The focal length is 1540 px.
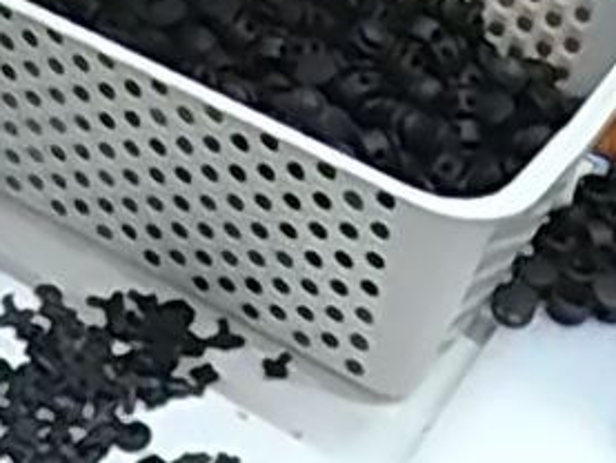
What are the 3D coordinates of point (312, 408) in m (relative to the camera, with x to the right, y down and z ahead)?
(0.001, 0.065, 0.572)

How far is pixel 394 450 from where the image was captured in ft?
1.83

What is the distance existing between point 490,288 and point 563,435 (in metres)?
0.07

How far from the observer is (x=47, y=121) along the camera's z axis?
1.910 feet

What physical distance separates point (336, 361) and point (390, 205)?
9.3 centimetres

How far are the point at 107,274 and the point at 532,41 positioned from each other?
0.704ft

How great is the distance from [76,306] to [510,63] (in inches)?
8.45

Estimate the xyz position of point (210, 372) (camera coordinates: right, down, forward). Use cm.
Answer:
(-3.7, 5.3, 57.7)

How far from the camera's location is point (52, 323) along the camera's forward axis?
1.913 feet

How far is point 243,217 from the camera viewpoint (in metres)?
0.55

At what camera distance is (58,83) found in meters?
0.56

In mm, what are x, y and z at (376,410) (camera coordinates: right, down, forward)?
(25, 66, 571)

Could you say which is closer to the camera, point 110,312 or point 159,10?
point 110,312

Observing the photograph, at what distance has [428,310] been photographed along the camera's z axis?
1.805 feet

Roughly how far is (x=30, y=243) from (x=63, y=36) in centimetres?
10.3

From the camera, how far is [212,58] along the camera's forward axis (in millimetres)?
646

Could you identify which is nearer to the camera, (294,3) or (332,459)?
(332,459)

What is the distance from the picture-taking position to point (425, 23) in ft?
2.17

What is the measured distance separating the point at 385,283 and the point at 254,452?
0.08 metres

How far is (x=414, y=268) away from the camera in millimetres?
531
